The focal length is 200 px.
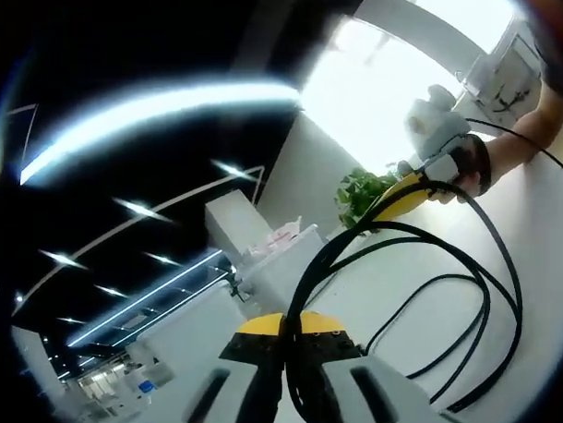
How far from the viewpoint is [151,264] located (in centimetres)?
334.3

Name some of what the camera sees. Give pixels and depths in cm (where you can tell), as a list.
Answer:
- black data cable (487, 300)
- white desktop (553, 233)
- green potted plant (358, 192): 91.2 cm

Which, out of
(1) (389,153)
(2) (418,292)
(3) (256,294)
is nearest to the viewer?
(2) (418,292)

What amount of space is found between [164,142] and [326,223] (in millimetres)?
2793

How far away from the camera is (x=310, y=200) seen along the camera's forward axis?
132.55 inches

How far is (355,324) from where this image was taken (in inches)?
11.23

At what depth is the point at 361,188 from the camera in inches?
35.51

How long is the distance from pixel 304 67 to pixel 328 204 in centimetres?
222.0

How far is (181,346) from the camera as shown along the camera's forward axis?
18.39 inches

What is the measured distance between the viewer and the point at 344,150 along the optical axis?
8.286 ft

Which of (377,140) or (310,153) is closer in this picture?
(377,140)

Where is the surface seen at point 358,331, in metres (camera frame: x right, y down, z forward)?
(0.125, 0.196, 0.258)

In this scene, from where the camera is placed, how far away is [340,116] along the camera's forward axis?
2346mm

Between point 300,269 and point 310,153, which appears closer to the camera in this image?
point 300,269

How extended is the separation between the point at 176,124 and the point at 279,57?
59.95 inches

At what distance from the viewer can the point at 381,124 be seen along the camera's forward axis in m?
1.991

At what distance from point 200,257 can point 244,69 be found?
161.02 inches

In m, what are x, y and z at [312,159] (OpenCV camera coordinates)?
(0.485, -0.831, 2.998)
